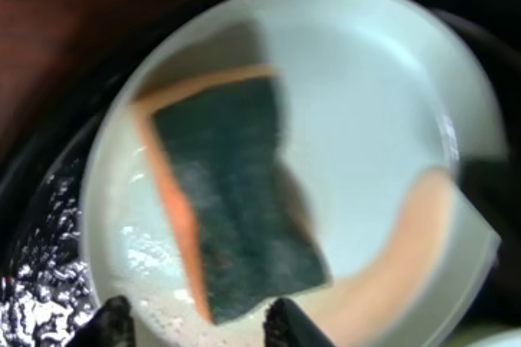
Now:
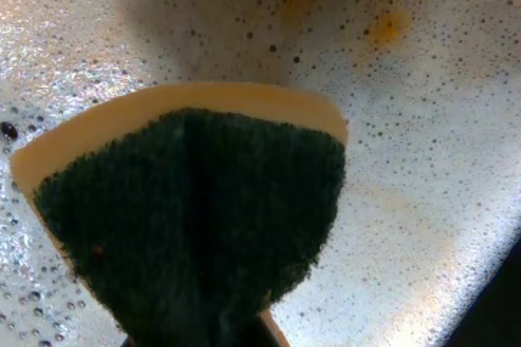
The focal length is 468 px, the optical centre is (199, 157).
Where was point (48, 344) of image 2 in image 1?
out of view
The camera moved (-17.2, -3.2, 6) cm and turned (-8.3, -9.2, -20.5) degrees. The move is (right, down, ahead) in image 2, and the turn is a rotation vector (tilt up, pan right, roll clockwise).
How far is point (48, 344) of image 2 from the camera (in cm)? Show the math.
In image 1: out of view, so can't triangulate
Depth ≈ 16.0 cm
